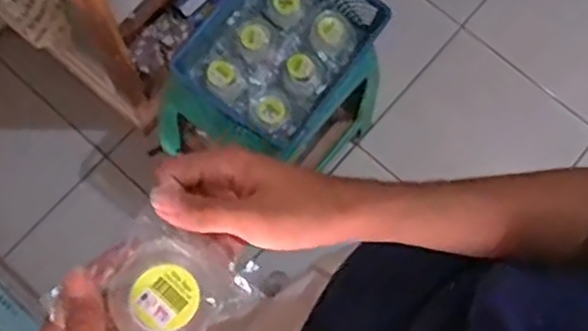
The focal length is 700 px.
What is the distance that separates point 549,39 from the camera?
6.543 feet

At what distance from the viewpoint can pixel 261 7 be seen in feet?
3.857

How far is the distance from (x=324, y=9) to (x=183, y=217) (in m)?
0.834

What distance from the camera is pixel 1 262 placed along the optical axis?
4.672 ft

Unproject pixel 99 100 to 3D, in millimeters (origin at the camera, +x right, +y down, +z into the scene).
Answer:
(-498, -165, 1747)

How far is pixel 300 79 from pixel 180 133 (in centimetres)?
37.5

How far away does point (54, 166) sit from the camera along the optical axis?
166.2cm

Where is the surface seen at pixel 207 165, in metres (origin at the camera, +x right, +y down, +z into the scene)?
(-0.055, 0.000, 0.439)

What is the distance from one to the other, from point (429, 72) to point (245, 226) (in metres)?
1.731

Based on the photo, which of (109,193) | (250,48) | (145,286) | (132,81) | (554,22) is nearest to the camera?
(145,286)

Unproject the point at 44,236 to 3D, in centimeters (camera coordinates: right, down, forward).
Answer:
(-61.8, 17.4, 169.9)

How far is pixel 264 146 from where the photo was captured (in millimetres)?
1126

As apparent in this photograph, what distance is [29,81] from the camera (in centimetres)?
170.5

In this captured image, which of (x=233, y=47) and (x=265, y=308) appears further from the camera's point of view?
(x=233, y=47)

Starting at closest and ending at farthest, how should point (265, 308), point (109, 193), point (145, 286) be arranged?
point (145, 286) < point (265, 308) < point (109, 193)

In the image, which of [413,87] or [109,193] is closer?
[109,193]

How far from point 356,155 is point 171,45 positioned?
1.723 ft

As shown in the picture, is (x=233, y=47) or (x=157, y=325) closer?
(x=157, y=325)

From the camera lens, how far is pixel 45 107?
5.707 ft

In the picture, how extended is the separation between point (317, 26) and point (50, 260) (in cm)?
96.1

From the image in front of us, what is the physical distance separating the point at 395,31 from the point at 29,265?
1.182m

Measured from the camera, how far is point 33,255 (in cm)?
170.9

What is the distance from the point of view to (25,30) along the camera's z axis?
113.9 centimetres
